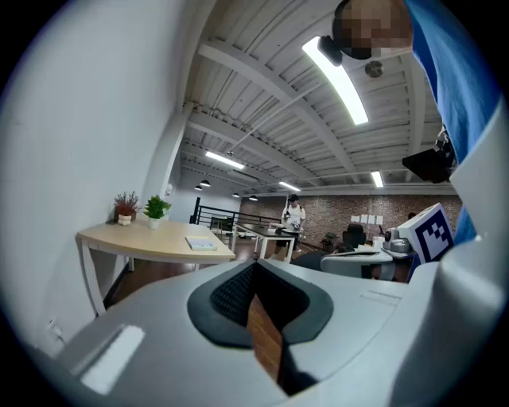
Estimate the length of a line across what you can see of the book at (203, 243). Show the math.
Real size ≈ 20.7 cm
Opposite edges: (187, 242), (216, 245)
Size in the image = √((216 - 187)² + (245 - 242)²) = 29 px
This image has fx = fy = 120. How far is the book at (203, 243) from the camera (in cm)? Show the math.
Distance from the camera = focal length · real size / size in the image = 120 · 20.7 / 29 = 85.7 cm
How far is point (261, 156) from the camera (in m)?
3.195
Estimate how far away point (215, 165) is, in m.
5.157
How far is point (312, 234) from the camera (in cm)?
485.4
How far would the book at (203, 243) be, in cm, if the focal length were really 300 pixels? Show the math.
Distance from the camera = focal length · real size / size in the image = 300 · 20.7 / 29 = 214.1 cm
